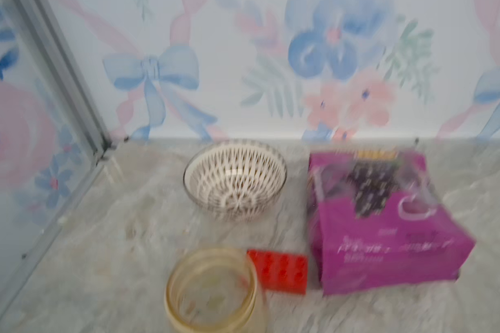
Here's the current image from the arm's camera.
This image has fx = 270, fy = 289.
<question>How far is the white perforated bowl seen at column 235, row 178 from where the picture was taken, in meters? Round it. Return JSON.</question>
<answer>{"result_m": 0.34}</answer>
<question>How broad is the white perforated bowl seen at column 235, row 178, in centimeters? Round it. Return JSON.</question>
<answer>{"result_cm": 12}</answer>
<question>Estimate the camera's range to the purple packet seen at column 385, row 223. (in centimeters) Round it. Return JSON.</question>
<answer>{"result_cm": 24}</answer>
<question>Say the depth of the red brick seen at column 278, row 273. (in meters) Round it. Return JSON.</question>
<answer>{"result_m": 0.26}</answer>
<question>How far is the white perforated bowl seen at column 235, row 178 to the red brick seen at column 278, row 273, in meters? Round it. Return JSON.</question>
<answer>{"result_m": 0.13}</answer>
